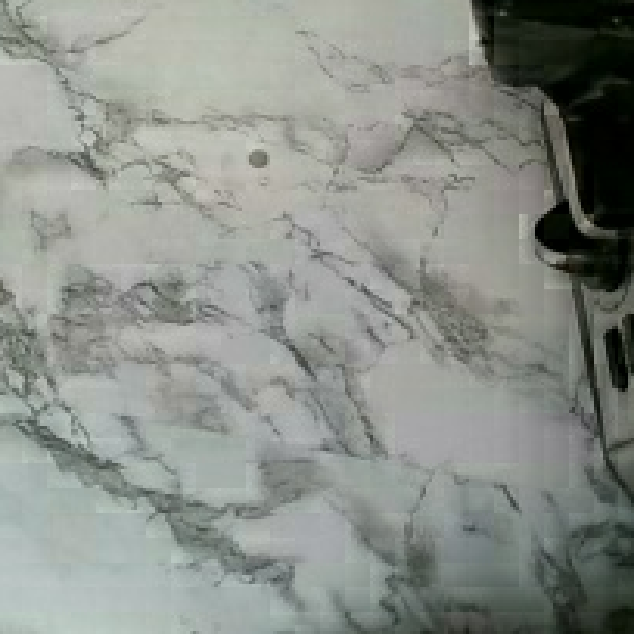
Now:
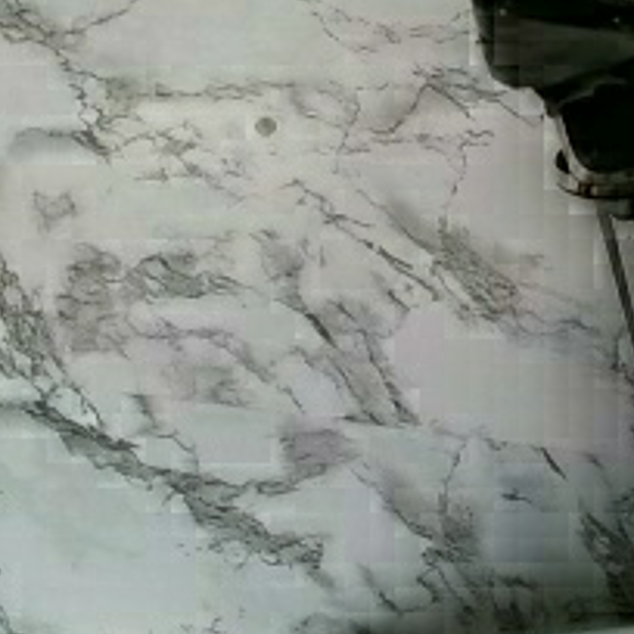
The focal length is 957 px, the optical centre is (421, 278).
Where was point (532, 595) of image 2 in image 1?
[485, 621]
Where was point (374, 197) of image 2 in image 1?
[358, 235]
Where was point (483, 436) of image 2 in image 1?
[448, 471]
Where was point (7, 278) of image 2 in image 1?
[3, 296]
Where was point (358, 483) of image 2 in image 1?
[331, 510]
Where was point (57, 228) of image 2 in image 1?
[53, 249]
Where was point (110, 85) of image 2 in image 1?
[108, 108]
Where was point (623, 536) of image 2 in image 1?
[570, 569]
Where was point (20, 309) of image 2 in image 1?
[14, 327]
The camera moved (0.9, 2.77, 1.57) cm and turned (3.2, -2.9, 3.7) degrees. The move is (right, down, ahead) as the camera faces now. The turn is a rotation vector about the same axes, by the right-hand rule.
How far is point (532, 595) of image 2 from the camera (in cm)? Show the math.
In image 1: (485, 621)
Lens distortion: small
Corrected for the turn = (485, 621) rotated by (-3.2, 2.9, -3.7) degrees = (560, 678)
Shift in y = 678 - 595 = 83 px
Pixels from centre = 678 - 278 = 400 px
Depth = (focal length * move down - pixels from centre * move ahead) / shift = (957 * 2.77 - 400 * 1.57) / 83 = (2650.89 - 628) / 83 = 2022.89 / 83 = 24.4 cm
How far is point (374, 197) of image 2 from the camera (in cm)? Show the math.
In image 1: (358, 235)
Lens distortion: small
Corrected for the turn = (358, 235) rotated by (-3.2, 2.9, -3.7) degrees = (406, 291)
Shift in y = 291 - 197 = 94 px
Pixels from centre = 291 - 278 = 13 px
Depth = (focal length * move down - pixels from centre * move ahead) / shift = (957 * 2.77 - 13 * 1.57) / 94 = (2650.89 - 20.41) / 94 = 2630.48 / 94 = 28.0 cm
